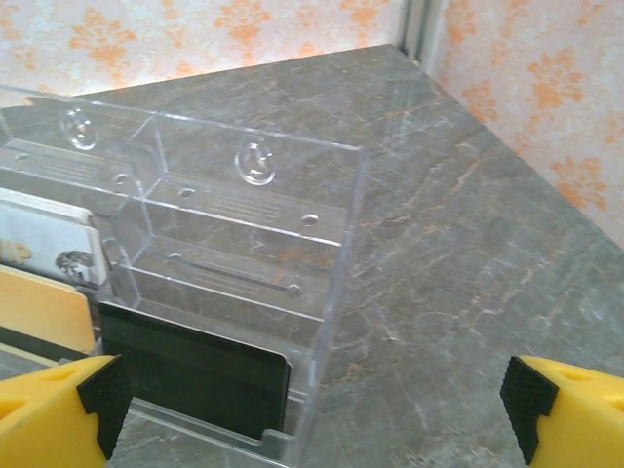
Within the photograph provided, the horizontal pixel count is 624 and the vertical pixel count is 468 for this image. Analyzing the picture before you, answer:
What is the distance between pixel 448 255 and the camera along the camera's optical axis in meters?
0.243

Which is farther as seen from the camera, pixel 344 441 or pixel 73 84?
pixel 73 84

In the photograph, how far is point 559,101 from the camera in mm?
322

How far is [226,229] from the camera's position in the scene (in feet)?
0.713

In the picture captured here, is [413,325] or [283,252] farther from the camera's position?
[283,252]

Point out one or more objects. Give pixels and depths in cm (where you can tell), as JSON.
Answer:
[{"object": "tan card", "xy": [39, 312], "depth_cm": 17.7}, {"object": "white printed card", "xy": [44, 245], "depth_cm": 17.0}, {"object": "dark card", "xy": [196, 370], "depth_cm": 15.6}, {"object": "clear plastic box", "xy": [245, 195]}]

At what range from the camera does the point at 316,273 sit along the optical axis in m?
0.231

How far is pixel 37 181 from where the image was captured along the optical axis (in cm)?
18.4

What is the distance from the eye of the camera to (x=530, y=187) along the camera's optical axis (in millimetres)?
287

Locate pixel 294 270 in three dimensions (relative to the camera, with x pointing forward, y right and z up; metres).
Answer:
(0.232, -0.013, -0.024)

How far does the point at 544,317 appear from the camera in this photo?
214 millimetres

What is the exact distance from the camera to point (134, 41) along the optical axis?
38.0 centimetres

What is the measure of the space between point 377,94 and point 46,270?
0.314 m

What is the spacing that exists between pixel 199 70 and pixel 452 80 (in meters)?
0.292

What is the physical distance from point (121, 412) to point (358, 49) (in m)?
0.447

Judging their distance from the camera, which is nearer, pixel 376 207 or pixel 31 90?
pixel 376 207

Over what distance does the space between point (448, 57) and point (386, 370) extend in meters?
0.390

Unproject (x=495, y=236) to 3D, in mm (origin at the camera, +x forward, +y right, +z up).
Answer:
(255, 121, -4)
